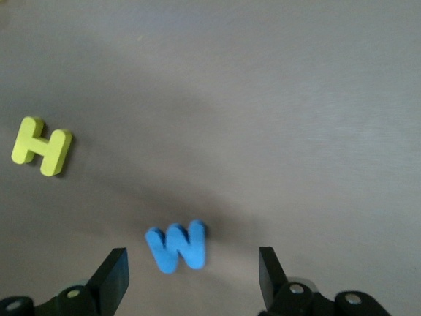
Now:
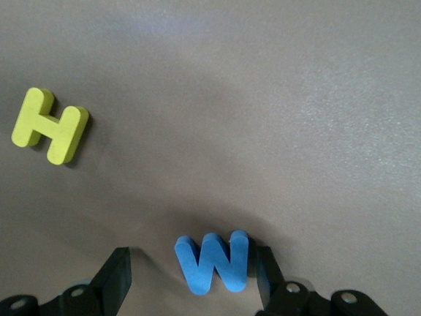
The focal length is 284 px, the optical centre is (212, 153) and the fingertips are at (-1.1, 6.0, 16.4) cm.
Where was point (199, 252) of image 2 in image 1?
[165, 239]
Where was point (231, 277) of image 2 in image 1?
[191, 257]
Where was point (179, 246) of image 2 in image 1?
[149, 235]
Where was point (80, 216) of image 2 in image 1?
[68, 217]
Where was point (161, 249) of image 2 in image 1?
[134, 238]
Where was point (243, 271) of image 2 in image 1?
[201, 251]
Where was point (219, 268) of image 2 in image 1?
[182, 250]
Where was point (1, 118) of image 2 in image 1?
[2, 142]
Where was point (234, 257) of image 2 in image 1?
[194, 241]
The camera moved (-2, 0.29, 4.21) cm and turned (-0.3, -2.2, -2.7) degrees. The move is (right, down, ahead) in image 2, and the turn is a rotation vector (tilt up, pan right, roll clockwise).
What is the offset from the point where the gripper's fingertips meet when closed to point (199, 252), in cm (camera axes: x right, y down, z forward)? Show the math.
In image 1: (165, 239)
Lens distortion: small
Without the rotation = (165, 239) rotated by (0.3, 2.2, 2.7) degrees = (172, 235)
Shift in x = 172 - 199 = -27 px
Pixels from centre = 172 - 212 = -40 px
Depth = (focal length * move right - pixels from centre * move ahead) / shift = (284 * (-2) - (-40) * 4.21) / (-27) = (-568 - (-168.4)) / (-27) = -399.6 / (-27) = 14.8 cm
Right of the camera = (x - centre x) * depth / focal length = (199 - 212) * 14.8 / 284 = -0.7 cm
Down from the camera = (y - centre y) * depth / focal length = (252 - 153) * 14.8 / 284 = 5.2 cm
Offset = (right, down, depth) - fingertips = (-0.7, 5.2, 14.8) - (-1.1, 6.0, 16.4) = (0.4, -0.8, -1.6) cm
Between the fingers? yes
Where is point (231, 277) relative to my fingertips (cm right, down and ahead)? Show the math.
In image 1: (191, 257)
Lens distortion: small
Without the rotation = (191, 257) rotated by (0.3, 2.2, 2.7) degrees = (197, 254)
Shift in x = 197 - 231 = -34 px
Pixels from centre = 197 - 212 = -15 px
Depth = (focal length * move right - pixels from centre * move ahead) / shift = (284 * (-2) - (-15) * 4.21) / (-34) = (-568 - (-63.15)) / (-34) = -504.85 / (-34) = 14.8 cm
Right of the camera = (x - centre x) * depth / focal length = (231 - 212) * 14.8 / 284 = 1.0 cm
Down from the camera = (y - centre y) * depth / focal length = (277 - 153) * 14.8 / 284 = 6.5 cm
Offset = (right, down, depth) - fingertips = (1.0, 6.5, 14.8) - (-1.1, 6.0, 16.4) = (2.1, 0.5, -1.6) cm
Between the fingers? maybe
